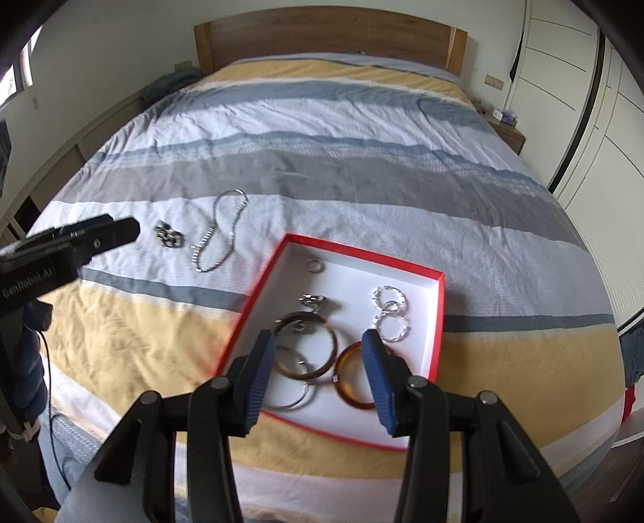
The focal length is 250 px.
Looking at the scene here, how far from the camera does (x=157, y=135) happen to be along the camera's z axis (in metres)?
0.620

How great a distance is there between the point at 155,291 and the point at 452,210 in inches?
19.27

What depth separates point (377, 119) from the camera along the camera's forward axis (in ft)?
2.017

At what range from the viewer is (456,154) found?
1.690 feet

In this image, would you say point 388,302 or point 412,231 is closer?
point 388,302

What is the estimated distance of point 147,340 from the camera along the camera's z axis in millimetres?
251

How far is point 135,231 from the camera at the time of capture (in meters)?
0.134

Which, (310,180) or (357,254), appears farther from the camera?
(310,180)

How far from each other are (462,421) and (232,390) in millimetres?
79

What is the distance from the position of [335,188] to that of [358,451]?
38.3 centimetres

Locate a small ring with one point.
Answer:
[315, 266]

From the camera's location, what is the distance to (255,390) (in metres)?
0.079

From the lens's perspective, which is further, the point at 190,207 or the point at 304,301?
the point at 190,207

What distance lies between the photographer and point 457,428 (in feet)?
0.203

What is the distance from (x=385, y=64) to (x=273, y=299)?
1.417 m

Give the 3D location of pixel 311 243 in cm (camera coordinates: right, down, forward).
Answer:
(-0.9, -3.3, 30.7)

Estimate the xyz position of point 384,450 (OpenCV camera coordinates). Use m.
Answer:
(0.065, 0.177, 0.191)

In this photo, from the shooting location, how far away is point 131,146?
60.2cm

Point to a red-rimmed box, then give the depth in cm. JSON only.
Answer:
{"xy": [437, 318], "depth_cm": 24.8}
